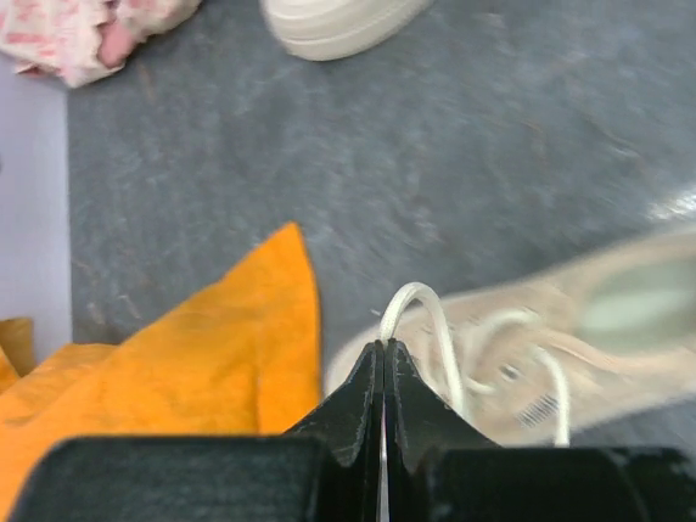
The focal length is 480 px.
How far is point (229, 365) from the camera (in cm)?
34.1
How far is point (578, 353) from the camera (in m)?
0.20
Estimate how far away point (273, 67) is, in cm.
40.1
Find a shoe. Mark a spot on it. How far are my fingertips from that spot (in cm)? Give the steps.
Where the fingertips would meet: at (386, 353), depth ≈ 14.9 cm
Shoe: at (656, 321), depth ≈ 21.0 cm
Forward = object depth - fingertip depth = 21.0 - 14.9 = 6.1 cm
Right of the fingertips ≈ 11.9 cm
Down from the fingertips ≈ -0.6 cm
Straight-line distance = sqrt(forward^2 + right^2 + down^2) = sqrt(6.1^2 + 11.9^2 + (-0.6)^2) = 13.4 cm
